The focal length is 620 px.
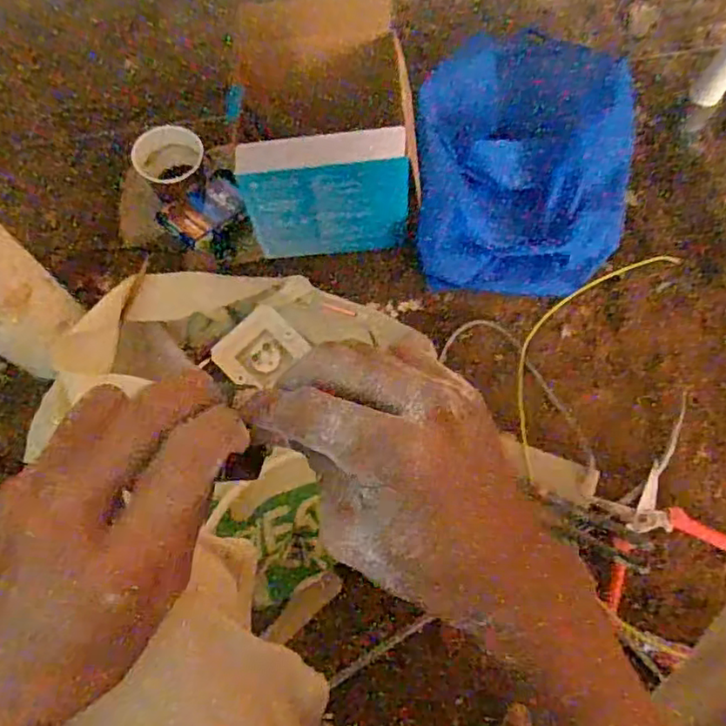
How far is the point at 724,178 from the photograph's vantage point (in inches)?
29.90

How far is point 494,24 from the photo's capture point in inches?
31.27

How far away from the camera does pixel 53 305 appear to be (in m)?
0.569

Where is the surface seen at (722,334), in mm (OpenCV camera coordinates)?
(425, -33, 739)

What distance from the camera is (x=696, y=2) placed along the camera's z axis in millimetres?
856

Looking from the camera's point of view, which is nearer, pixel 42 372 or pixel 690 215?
pixel 42 372

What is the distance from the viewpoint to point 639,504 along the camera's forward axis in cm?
63.9

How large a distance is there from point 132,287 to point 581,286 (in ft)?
1.655

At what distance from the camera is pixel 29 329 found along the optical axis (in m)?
0.555

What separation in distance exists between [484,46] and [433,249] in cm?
27.7

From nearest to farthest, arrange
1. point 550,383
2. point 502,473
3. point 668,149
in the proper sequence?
1. point 502,473
2. point 550,383
3. point 668,149

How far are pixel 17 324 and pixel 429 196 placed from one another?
44.5cm

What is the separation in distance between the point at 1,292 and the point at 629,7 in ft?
2.743

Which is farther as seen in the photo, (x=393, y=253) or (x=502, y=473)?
(x=393, y=253)

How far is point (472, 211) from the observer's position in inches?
28.42

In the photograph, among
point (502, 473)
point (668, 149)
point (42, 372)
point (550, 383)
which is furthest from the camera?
point (668, 149)

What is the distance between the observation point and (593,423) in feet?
2.211

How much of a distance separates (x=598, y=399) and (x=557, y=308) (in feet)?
0.389

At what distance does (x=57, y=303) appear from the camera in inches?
22.67

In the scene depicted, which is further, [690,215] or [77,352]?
[690,215]

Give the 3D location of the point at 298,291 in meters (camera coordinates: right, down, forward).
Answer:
(-0.069, -0.076, 0.660)

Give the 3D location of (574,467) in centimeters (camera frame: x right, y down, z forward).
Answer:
(21.4, 10.7, 63.5)

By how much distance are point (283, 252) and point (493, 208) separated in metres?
0.246
